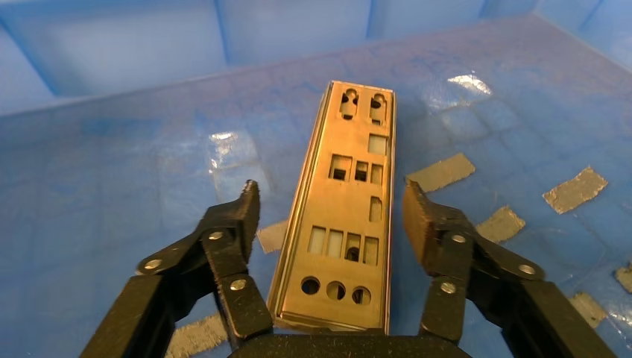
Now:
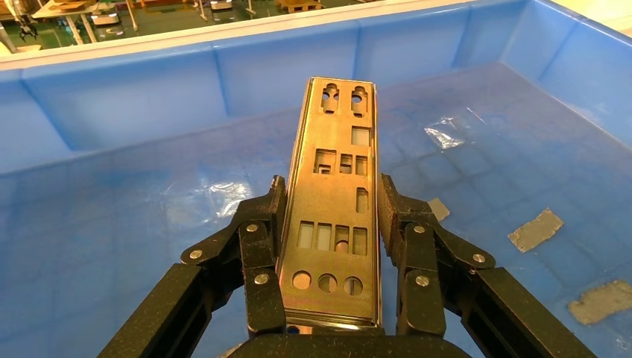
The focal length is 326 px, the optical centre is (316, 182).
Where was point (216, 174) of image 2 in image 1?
[214, 123]
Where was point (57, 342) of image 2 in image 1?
[31, 296]
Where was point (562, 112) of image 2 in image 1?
[605, 65]
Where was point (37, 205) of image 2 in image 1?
[17, 152]
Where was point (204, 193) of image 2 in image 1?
[200, 143]
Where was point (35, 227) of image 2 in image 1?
[13, 175]
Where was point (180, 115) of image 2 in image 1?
[175, 60]
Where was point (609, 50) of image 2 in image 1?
out of view
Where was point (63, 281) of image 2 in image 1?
[41, 232]
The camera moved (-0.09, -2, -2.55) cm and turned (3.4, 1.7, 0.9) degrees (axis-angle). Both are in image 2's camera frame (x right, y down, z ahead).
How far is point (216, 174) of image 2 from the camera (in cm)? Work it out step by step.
In image 1: (214, 123)
Lens distortion: small
With the camera's turn undone = (214, 123) rotated by (-3.4, -1.7, -0.9) degrees = (203, 144)
Parallax in y = 144 − 174 = -30 px
Pixels from centre = 144 − 182 = -38 px
Depth = (focal length × move down − pixels from centre × move ahead) ÷ parallax = (326 × (-2) − (-38) × (-2.55)) ÷ (-30) = (-652 − 96.9) ÷ (-30) = -748.9 ÷ (-30) = 25.0 cm
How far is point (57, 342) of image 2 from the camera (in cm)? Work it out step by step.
In image 1: (31, 296)
Lens distortion: small
With the camera's turn undone = (31, 296) rotated by (-3.4, -1.7, -0.9) degrees = (8, 327)
Parallax in x = 8 − 57 = -49 px
Pixels from centre = 8 − 316 = -308 px
Depth = (focal length × move right − pixels from centre × move ahead) ÷ parallax = (326 × (-0.09) − (-308) × (-2.55)) ÷ (-49) = (-29.34 − 785.4) ÷ (-49) = -814.74 ÷ (-49) = 16.6 cm
